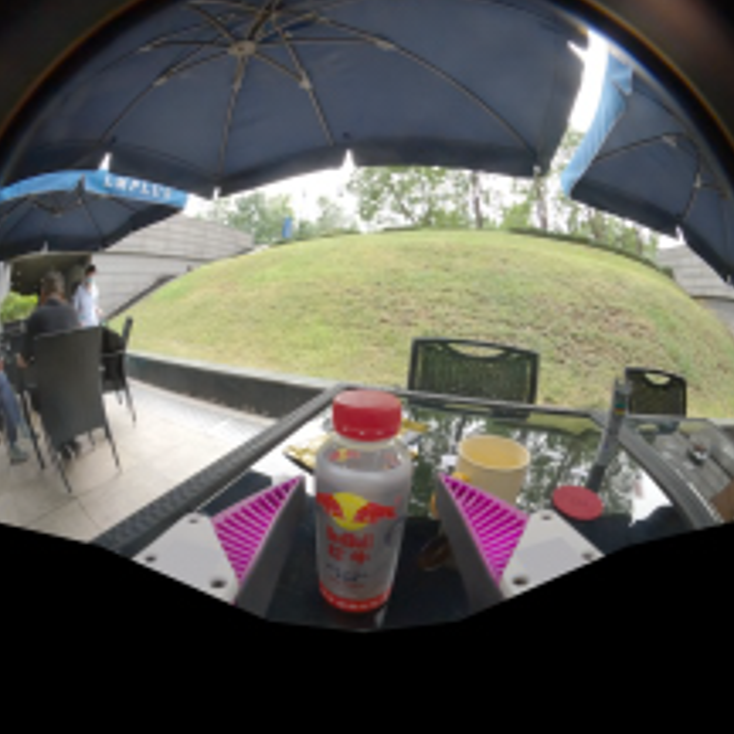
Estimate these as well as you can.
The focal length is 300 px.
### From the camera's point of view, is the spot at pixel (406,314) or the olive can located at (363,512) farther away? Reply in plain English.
There isn't an olive can in this view.

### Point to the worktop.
(195,494)

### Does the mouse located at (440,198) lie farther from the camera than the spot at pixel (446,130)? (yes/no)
No mouse in view, so I can't say.

